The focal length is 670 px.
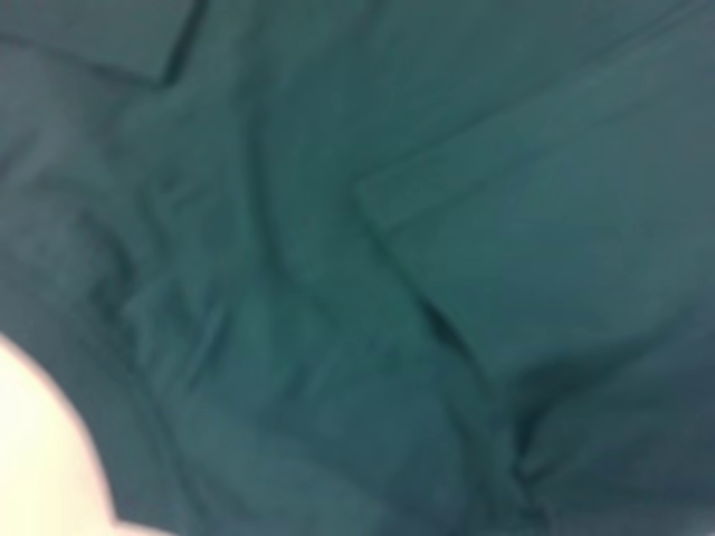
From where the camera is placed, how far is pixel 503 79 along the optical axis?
261 millimetres

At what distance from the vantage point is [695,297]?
0.770 feet

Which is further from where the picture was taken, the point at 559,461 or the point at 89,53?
the point at 89,53

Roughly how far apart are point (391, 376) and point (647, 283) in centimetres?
9.5

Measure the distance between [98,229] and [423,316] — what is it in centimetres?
13.4

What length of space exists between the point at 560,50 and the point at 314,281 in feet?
0.422

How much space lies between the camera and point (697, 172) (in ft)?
0.802

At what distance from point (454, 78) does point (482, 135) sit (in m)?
0.026

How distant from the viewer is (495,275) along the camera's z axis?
0.244 meters

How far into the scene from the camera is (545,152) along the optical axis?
0.253m

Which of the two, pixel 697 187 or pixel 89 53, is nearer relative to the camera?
pixel 697 187

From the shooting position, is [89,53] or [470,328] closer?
[470,328]

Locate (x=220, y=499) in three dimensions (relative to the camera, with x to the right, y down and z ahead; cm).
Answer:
(-5.0, 8.1, 24.0)

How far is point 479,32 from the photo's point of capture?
26.6cm

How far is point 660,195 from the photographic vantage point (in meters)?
0.244

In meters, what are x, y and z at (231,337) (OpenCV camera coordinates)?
(-0.049, 0.025, 0.252)

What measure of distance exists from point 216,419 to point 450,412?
84 mm

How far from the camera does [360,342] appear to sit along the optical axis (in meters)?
0.245

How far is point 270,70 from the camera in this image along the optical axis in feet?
0.902

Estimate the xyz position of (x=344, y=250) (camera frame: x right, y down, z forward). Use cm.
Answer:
(-0.7, -0.7, 25.4)

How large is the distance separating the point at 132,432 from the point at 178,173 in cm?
10.1
